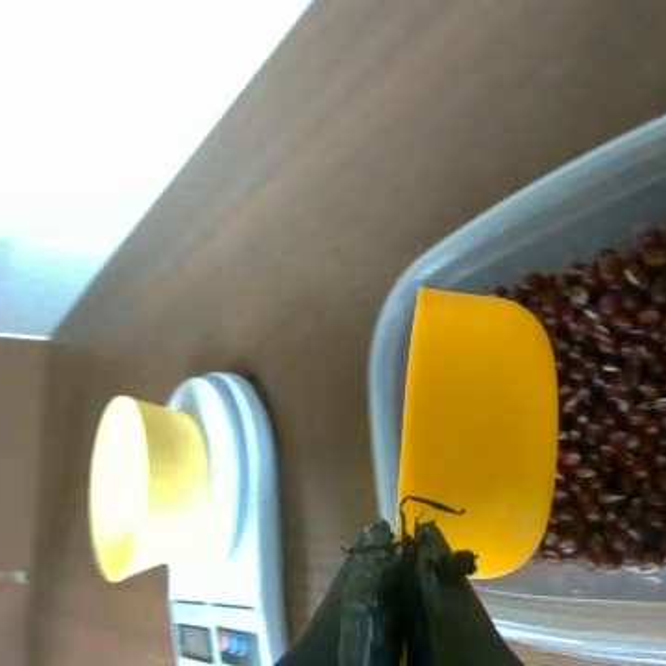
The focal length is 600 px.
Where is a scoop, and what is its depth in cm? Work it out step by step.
Pixel: (481, 389)
Opposite edges: (404, 429), (555, 441)
Apparent size = sqrt((555 - 404)^2 + (441 - 429)^2) = 151 px
Real size ≈ 3.3 cm
Depth = focal length * real size / apparent size = 600 * 3.3 / 151 = 13.1 cm
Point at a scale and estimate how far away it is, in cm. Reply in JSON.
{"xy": [185, 530], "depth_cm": 37.8}
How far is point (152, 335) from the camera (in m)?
0.647
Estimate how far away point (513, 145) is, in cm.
27.6
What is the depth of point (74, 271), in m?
0.863
